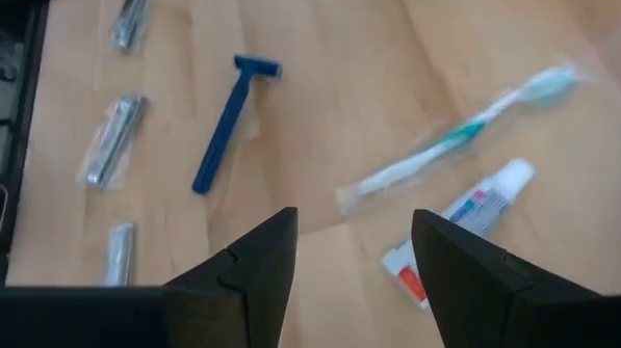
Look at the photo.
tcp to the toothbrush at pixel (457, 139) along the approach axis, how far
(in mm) ~116 millimetres
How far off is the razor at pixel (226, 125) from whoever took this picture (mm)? ~244 millimetres
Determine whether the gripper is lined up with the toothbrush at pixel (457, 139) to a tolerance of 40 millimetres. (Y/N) N
